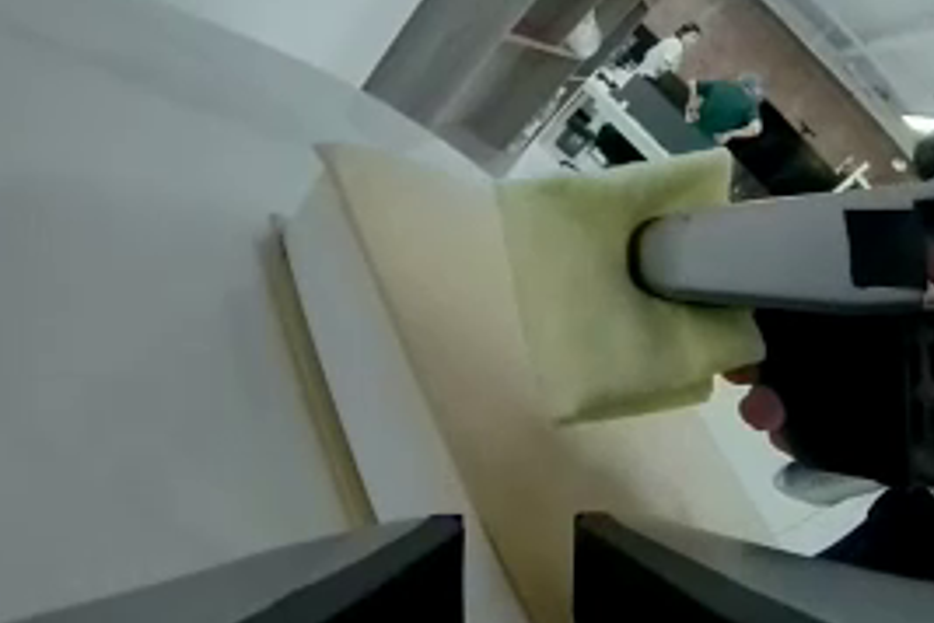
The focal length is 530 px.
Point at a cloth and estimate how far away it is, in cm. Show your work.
Pixel: (606, 288)
Opposite edges: (612, 171), (650, 410)
Size in pixels = sqrt((650 - 612)^2 + (410 - 171)^2) = 242 px
True size ≈ 7.1 cm
Depth = focal length * true size / size in pixels = 530 * 7.1 / 242 = 15.5 cm
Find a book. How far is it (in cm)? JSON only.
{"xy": [425, 288], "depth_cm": 15.9}
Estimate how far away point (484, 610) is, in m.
0.110
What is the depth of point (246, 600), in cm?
6.4
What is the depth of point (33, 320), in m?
0.109
